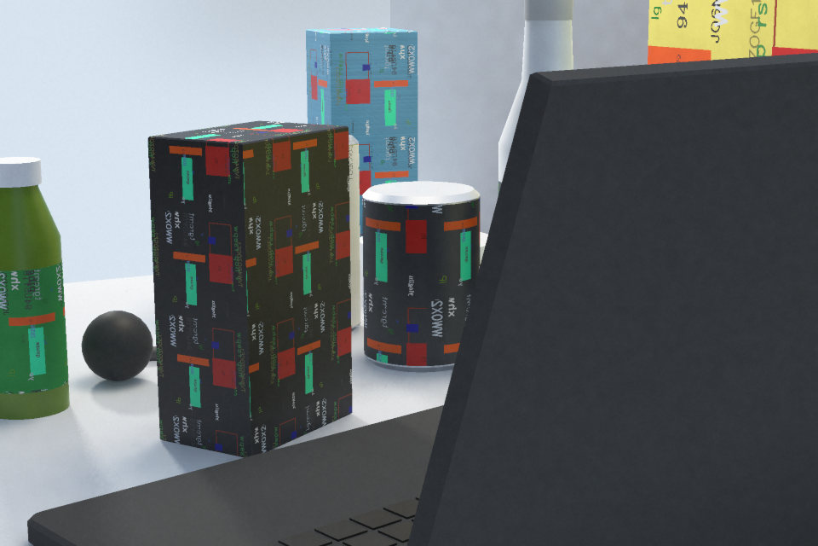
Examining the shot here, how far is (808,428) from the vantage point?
559 millimetres

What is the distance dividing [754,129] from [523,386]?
104 mm

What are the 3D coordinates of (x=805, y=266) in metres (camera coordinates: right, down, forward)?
(0.134, -0.002, 0.497)

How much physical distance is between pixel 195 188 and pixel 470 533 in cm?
34.3

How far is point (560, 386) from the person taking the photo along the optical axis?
0.434 m

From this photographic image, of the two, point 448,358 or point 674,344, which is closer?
point 674,344

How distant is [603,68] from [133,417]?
1.634 ft

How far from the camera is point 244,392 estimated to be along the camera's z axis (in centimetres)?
74.2

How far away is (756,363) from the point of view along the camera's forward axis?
50.6 cm

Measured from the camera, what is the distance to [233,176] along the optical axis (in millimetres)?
722

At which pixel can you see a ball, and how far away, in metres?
(117, 345), 0.871 metres

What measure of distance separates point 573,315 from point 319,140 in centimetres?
37.1

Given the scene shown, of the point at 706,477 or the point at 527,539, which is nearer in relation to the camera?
the point at 527,539

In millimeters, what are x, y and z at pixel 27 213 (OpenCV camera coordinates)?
(-209, -32, 803)

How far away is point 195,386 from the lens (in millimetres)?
759

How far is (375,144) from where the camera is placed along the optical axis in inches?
44.93

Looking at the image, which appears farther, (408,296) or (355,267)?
(355,267)

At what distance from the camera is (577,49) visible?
5.673 metres

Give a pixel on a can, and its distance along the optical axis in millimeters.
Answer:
(418, 272), 893 millimeters
